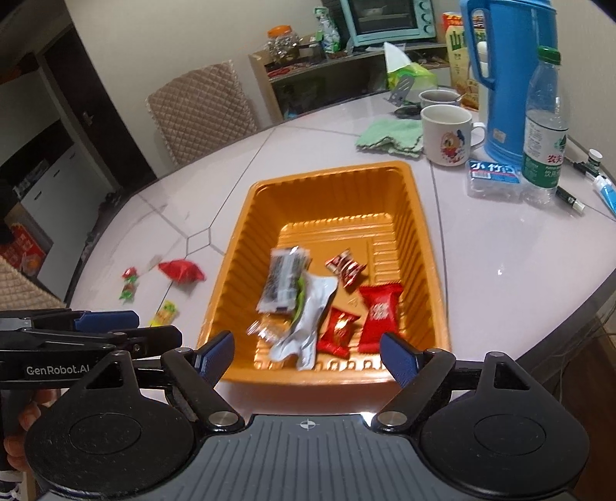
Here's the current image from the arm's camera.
the small plastic box at 491,175 distance from lens: 334 mm
depth reading for the white mug at 446,133: 361 mm
distance from camera to the white-green wrapper at 308,320: 284 mm
nearer the camera, the yellow candy at 166,310 or the green cloth at 389,137: The yellow candy
farther target (the red pack at 379,312, the orange tray at 246,239): The orange tray
the blue thermos at 508,73 camera distance: 271 mm
